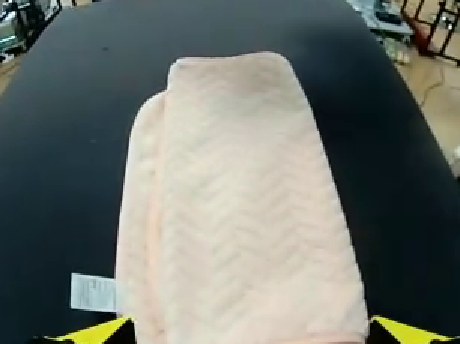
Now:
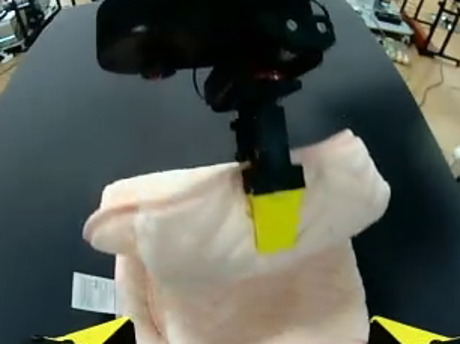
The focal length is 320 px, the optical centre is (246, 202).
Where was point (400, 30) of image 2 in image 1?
[401, 30]
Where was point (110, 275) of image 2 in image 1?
[110, 275]
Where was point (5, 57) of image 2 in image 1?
[5, 58]
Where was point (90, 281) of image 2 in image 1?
[89, 281]
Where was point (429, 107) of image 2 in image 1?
[429, 107]
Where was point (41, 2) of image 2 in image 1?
[41, 2]
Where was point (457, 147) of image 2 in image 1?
[458, 147]
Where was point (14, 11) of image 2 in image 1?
[14, 11]
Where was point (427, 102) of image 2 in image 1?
[428, 102]
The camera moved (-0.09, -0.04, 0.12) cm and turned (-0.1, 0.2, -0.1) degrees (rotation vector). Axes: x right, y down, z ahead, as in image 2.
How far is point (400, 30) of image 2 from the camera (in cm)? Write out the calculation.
In image 1: (401, 30)
Lens distortion: too large to triangulate
Estimated depth ≈ 182.8 cm
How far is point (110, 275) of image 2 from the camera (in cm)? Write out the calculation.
In image 1: (110, 275)
Lens distortion: too large to triangulate
Estimated depth ≈ 26.4 cm
